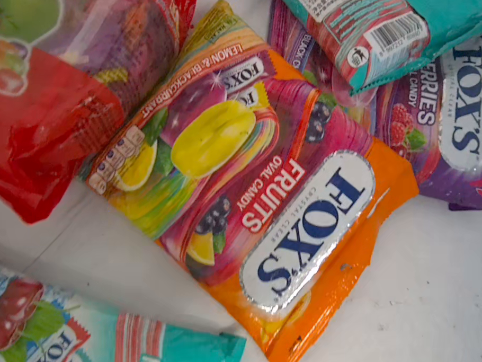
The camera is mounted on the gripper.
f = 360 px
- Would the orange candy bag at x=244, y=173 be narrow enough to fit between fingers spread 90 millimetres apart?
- no
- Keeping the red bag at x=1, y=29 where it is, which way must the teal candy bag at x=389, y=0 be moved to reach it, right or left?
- left
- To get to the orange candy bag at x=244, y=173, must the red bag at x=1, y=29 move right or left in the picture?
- right
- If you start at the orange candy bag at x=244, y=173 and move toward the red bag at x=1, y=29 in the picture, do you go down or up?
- up
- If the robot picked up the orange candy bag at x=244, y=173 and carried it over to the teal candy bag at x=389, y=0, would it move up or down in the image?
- up
